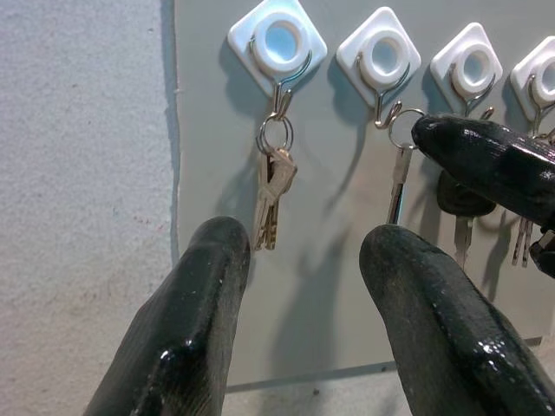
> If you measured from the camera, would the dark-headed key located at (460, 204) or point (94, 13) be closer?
point (94, 13)
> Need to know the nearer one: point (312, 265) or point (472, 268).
point (312, 265)
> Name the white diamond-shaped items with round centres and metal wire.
They are wall hooks for hanging things.
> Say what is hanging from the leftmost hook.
It is a bunch of metal keys on a ring.
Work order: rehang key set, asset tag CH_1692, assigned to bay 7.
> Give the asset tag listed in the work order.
CH_1692
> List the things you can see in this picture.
Several keys on metal rings, white hooks mounted on a grey board, a pale textured wall and shiny black gripper fingers.
